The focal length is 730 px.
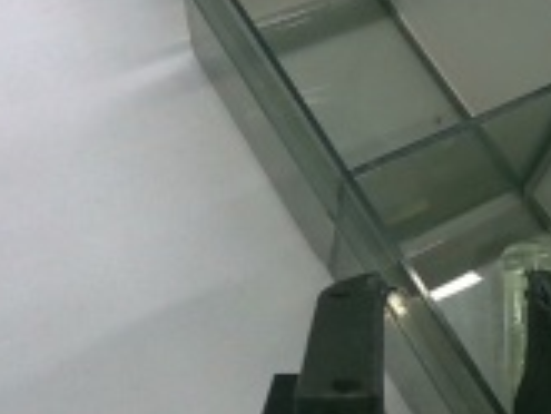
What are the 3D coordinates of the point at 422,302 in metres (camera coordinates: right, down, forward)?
(0.017, 0.011, 0.084)

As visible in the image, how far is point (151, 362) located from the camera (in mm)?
135

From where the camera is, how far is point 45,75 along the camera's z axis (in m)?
0.166

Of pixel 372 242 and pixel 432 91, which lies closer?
pixel 372 242

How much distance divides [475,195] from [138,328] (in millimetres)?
69

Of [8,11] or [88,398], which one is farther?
[8,11]

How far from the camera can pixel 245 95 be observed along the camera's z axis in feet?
0.473

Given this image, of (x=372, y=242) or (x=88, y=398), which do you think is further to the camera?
(x=88, y=398)

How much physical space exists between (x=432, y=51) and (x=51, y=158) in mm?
84

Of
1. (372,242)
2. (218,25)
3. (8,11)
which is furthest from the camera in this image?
(8,11)

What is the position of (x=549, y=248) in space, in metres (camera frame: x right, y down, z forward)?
(0.057, 0.008, 0.143)

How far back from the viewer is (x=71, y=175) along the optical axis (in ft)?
0.507

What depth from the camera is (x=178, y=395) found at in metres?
0.132

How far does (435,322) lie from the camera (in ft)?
0.269

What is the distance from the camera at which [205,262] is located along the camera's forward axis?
0.145 metres

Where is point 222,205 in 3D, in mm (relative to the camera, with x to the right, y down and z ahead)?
(-10, 0, 151)

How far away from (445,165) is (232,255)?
0.158ft

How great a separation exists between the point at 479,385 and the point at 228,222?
0.080 m

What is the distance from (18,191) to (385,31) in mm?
87

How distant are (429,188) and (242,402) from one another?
5.1cm

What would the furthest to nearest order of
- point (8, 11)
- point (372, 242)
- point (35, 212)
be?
point (8, 11) → point (35, 212) → point (372, 242)

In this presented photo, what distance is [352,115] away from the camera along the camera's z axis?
0.161 meters

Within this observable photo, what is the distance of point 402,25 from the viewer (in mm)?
172
